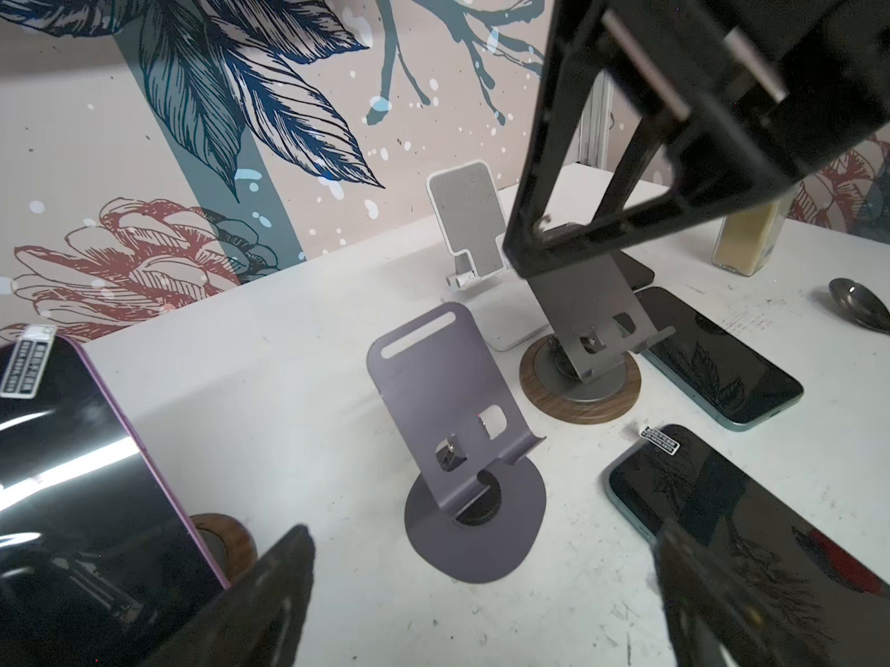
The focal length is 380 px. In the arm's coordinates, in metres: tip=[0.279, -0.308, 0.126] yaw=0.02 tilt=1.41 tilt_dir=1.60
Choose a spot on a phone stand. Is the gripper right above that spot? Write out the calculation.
Phone stand: pixel (480, 267)
Where the gripper would land: below the image
Error right in the image ~ -0.004 m
Error up in the image ~ 0.259 m
Image right, in the arm's axes = (cos(yaw), sin(yaw)) = (cos(0.02), sin(0.02)) = (1.000, 0.020)
Image up, in the arm's axes = (-sin(yaw), cos(yaw)) = (-0.020, 1.000)
Move = error right * image right + error up * image up = -0.004 * (1.000, 0.020) + 0.259 * (-0.020, 1.000) = (-0.009, 0.259) m
New position = tip + move = (0.279, -0.308) + (-0.009, 0.259) = (0.270, -0.049) m
Length of the move = sqrt((-0.009)**2 + 0.259**2) = 0.259 m
Lined up (within 0.02 m)? 0.259 >= 0.02, so no
